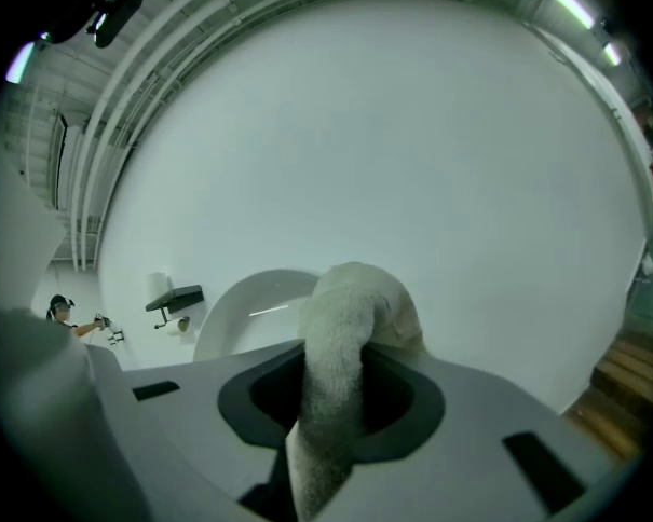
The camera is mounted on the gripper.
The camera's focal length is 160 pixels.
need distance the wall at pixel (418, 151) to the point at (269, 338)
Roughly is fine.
44 centimetres
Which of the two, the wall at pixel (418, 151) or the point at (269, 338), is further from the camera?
the wall at pixel (418, 151)
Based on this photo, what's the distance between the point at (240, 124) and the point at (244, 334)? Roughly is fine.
60 centimetres
